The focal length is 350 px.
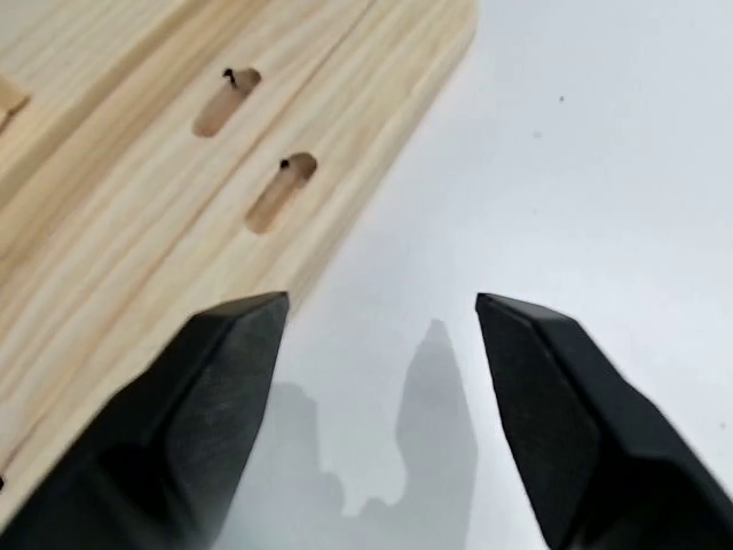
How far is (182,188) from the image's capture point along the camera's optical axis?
11.9 cm

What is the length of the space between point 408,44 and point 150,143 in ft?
0.340

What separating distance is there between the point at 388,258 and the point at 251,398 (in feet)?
0.235

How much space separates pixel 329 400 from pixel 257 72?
125mm

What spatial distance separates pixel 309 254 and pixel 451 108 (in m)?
0.093

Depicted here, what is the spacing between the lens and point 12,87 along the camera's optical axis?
127 mm

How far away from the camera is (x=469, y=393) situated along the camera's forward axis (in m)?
0.110

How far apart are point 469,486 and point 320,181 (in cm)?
10.7

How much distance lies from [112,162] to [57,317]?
0.056 m

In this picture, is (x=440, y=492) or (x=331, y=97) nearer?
(x=440, y=492)

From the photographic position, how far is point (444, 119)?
5.81 inches

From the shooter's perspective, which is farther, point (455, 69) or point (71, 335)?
point (455, 69)

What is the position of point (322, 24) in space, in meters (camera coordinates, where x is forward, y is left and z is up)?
(0.139, 0.020, 0.107)

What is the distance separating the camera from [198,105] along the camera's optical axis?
128 mm

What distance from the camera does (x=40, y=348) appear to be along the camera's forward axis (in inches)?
4.13

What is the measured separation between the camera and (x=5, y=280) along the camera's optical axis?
111 millimetres

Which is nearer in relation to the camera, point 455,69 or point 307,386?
point 307,386

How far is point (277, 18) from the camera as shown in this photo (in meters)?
0.140

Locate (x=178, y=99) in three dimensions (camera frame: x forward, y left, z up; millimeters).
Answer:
(129, 71, 71)

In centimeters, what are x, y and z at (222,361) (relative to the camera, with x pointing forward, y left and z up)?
(6.4, 2.7, -1.3)

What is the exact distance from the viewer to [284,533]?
10.0 cm
